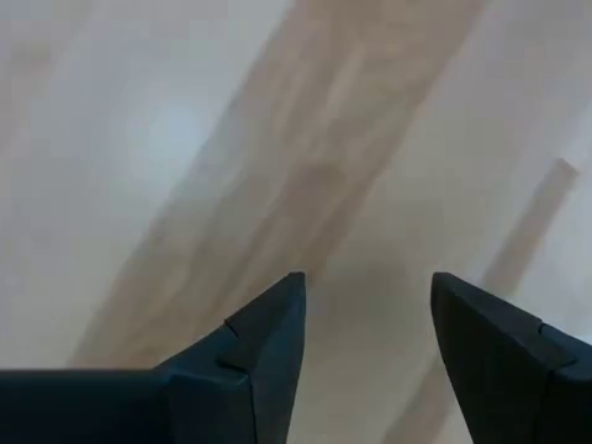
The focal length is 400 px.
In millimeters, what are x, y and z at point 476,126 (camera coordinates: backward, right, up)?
(-114, 53, 28)

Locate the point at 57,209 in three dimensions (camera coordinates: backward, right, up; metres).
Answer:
(-0.112, -0.064, 0.003)

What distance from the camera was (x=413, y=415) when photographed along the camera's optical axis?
0.119 metres

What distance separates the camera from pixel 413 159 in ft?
0.373

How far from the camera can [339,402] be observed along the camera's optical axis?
118 mm

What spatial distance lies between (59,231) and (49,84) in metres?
0.039

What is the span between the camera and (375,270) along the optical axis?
116 millimetres

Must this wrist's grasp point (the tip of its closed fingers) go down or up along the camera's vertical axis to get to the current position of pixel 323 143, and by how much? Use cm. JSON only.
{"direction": "up", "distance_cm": 4.2}

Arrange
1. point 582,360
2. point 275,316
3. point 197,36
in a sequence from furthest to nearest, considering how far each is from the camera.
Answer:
1. point 197,36
2. point 275,316
3. point 582,360

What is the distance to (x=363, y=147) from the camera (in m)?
0.113

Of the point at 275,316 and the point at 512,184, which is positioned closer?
the point at 275,316

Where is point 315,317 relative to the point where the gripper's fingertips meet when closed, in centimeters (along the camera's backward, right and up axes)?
(-0.8, -1.4, -0.8)

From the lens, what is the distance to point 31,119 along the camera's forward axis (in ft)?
0.362

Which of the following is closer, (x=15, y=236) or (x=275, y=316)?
(x=275, y=316)

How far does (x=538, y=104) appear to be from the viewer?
114 millimetres

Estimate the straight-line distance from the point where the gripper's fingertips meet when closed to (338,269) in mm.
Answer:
12

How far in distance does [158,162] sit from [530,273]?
11.4 cm

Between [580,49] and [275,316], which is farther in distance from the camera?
[580,49]

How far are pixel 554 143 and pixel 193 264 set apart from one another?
0.370 ft

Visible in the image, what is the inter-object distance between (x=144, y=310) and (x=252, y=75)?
0.071 m

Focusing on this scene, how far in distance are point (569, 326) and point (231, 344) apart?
0.363 ft

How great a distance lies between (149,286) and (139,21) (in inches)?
2.80

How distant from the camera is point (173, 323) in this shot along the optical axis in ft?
0.378

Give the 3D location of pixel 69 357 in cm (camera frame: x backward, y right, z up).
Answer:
(-11.5, -6.2, -3.7)

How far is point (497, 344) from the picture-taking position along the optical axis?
69 millimetres

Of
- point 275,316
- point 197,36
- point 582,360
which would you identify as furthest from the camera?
point 197,36

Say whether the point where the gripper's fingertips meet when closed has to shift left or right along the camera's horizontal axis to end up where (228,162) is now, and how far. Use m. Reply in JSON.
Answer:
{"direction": "left", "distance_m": 0.038}
